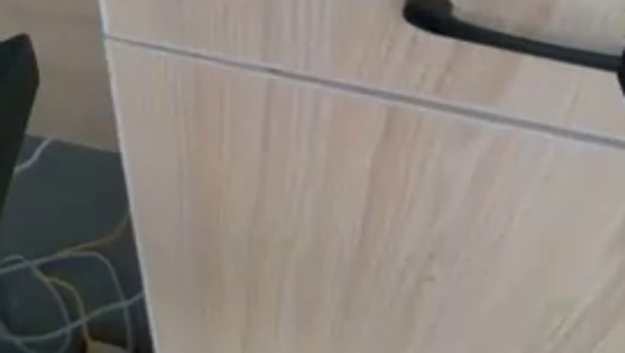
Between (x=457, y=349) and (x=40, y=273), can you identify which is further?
(x=40, y=273)

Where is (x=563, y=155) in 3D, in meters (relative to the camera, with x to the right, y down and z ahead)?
(0.136, -0.012, 0.424)

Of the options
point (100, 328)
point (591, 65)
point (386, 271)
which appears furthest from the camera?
point (100, 328)

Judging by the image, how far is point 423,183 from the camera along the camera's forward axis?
1.533 ft

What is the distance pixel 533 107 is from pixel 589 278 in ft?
0.545

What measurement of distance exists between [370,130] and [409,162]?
3.5 centimetres

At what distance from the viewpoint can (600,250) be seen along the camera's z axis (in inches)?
19.23

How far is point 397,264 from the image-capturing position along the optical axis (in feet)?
1.799

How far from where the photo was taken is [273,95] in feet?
1.413

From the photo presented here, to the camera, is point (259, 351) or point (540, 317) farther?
point (259, 351)

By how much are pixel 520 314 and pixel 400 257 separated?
103 millimetres

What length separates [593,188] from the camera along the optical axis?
441mm

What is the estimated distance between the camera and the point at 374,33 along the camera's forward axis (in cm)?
37.9

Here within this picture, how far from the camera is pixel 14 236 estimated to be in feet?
4.134

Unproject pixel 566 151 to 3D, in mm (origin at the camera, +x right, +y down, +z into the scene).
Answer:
(137, -15, 422)

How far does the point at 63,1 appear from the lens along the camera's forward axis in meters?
1.111

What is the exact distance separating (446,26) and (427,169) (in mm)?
123

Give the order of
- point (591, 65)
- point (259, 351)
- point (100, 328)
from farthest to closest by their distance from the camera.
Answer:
point (100, 328), point (259, 351), point (591, 65)

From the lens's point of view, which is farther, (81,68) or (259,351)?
(81,68)

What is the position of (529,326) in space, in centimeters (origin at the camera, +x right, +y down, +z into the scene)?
(15.6, 10.7, 57.8)

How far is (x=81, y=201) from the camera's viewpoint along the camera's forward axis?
1.302m

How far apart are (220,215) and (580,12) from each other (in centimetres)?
29.0

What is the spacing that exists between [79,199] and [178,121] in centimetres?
90.1
